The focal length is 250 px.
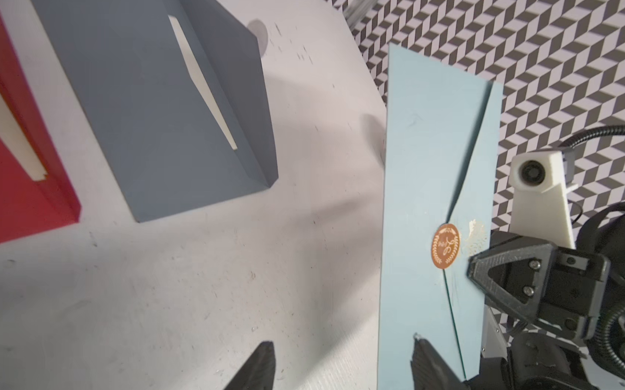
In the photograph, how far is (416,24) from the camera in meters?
0.60

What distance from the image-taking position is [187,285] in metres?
0.18

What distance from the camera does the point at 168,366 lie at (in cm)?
15.2

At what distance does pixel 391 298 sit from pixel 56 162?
0.669ft

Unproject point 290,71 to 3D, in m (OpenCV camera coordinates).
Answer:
(-0.030, -0.170, 0.380)

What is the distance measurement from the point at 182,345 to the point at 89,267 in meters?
0.07

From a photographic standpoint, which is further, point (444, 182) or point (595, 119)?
point (595, 119)

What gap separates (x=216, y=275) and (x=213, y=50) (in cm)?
20.4

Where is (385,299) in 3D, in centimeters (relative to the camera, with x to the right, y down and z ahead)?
(4.3, 5.7, 14.0)

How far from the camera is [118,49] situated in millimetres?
214

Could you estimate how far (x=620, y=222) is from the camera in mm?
200

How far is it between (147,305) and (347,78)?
0.51 metres

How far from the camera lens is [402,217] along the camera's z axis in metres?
0.14

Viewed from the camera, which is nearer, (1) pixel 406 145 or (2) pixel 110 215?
(1) pixel 406 145

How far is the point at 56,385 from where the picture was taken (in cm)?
12.4

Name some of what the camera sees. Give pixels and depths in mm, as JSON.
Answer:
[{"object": "round seal", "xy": [446, 246], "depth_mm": 163}]

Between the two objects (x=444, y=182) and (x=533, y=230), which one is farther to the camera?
(x=533, y=230)

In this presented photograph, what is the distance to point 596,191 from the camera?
440mm
